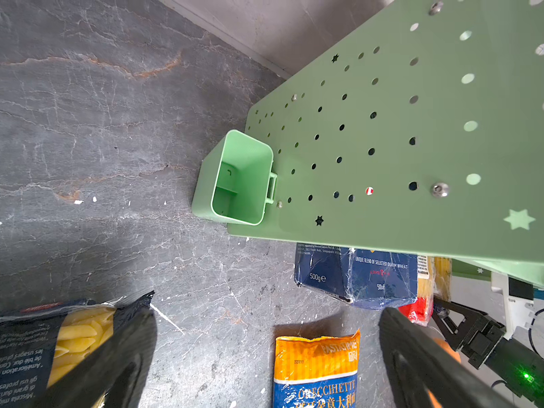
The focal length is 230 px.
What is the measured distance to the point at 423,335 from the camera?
0.077 metres

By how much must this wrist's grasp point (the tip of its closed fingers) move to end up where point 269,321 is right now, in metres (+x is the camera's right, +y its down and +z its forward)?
(-0.002, 0.131, 0.284)

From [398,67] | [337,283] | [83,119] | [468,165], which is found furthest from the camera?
[83,119]

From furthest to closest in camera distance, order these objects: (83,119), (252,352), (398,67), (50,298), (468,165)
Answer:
1. (252,352)
2. (83,119)
3. (50,298)
4. (398,67)
5. (468,165)

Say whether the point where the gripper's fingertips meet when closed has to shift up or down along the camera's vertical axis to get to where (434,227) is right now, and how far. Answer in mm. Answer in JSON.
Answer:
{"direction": "up", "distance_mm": 34}

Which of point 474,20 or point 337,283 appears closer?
point 474,20

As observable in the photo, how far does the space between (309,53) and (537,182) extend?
40.0cm

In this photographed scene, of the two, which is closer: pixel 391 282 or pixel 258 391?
pixel 391 282

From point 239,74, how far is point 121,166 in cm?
22.9

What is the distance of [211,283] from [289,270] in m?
0.145

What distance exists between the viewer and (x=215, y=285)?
12.94 inches

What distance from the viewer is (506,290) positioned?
348mm

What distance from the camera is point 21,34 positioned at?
0.726ft

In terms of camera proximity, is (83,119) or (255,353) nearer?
(83,119)

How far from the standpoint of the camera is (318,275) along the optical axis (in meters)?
0.224

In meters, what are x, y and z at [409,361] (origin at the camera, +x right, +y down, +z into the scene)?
(0.046, 0.049, 0.079)

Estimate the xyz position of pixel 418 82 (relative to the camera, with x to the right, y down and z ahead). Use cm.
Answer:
(10.4, -8.1, 16.0)

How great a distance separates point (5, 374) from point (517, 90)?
0.348 meters

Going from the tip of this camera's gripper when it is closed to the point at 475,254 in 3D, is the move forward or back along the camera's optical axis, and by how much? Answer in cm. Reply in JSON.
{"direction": "forward", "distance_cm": 2.3}

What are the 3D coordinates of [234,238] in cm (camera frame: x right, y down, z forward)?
(-5.8, 4.9, 35.2)

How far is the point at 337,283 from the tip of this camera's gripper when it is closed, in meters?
0.128

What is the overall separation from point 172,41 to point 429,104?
33.0 cm

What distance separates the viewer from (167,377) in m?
0.286

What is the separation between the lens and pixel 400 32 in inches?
7.10

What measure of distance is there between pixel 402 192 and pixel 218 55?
33.9 cm

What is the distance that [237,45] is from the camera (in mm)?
381

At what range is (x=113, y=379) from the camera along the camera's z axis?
73 millimetres
